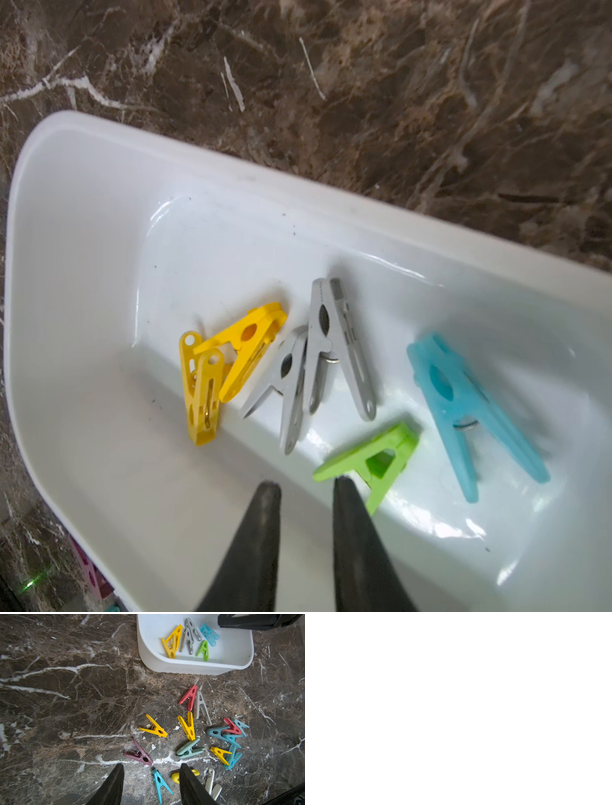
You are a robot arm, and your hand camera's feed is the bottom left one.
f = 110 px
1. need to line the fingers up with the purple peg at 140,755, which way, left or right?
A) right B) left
B)
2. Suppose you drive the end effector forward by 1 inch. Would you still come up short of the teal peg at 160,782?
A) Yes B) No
A)
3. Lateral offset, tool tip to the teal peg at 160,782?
0.7 inches to the right
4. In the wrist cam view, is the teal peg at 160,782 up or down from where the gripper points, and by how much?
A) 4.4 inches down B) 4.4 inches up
A)
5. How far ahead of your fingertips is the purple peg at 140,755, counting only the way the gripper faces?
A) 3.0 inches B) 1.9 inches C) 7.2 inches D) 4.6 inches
A)
